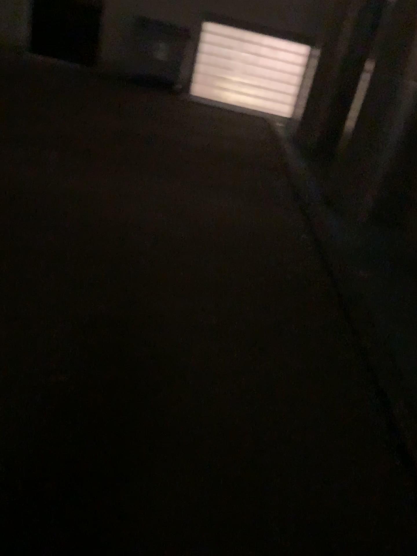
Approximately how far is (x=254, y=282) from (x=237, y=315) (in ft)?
1.52

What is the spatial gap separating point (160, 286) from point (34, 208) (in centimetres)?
139

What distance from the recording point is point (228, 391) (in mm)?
2146

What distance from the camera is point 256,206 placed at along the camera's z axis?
4578mm

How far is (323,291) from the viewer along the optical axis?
3193mm

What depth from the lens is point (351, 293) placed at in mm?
3217

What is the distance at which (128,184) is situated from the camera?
4.47 metres

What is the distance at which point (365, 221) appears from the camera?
182 inches

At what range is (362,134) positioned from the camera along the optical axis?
4.55m

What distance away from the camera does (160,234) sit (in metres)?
3.60

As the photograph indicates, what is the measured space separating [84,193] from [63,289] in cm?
162

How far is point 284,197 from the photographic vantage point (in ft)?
16.3

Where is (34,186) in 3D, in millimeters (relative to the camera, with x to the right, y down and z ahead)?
(-1479, -728, 3988)

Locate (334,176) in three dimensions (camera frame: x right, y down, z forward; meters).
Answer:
(1.34, -1.01, 4.92)

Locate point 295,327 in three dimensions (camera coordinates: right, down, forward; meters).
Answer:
(0.51, 0.33, 2.73)
